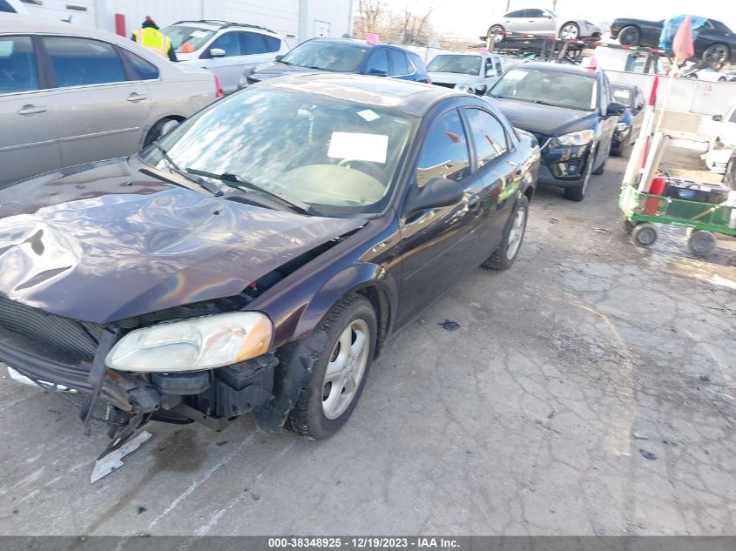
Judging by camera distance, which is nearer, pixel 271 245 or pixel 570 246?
pixel 271 245

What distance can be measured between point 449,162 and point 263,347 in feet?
6.42

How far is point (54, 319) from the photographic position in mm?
2244

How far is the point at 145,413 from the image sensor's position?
2.28 m

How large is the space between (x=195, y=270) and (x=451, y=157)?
2.01 meters

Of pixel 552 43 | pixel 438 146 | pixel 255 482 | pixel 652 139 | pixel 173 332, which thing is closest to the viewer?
pixel 173 332

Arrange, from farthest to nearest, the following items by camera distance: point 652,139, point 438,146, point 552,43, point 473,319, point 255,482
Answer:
point 552,43, point 652,139, point 473,319, point 438,146, point 255,482

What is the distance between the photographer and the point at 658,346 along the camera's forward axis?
434 cm

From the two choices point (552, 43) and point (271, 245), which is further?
point (552, 43)

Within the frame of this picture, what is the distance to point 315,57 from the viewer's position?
10.2 m

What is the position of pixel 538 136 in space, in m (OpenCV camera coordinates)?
(2.26, -1.84, 7.54)

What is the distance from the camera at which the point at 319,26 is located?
1994 centimetres

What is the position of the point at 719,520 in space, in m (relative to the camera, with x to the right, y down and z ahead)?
(1.68, 1.17, 2.72)

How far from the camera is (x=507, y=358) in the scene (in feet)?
12.8

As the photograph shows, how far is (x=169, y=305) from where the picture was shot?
2.14 meters

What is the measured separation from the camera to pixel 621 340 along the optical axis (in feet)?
14.3

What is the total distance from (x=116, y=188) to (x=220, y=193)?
0.55m

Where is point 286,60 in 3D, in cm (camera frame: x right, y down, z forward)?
(-145, -386, 1025)

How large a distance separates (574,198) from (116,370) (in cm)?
758

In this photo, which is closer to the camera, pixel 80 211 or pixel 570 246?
pixel 80 211

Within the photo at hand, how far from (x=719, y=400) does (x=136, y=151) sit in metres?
5.59

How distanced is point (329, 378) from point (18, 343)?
1.32 metres

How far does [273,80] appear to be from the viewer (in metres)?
3.94
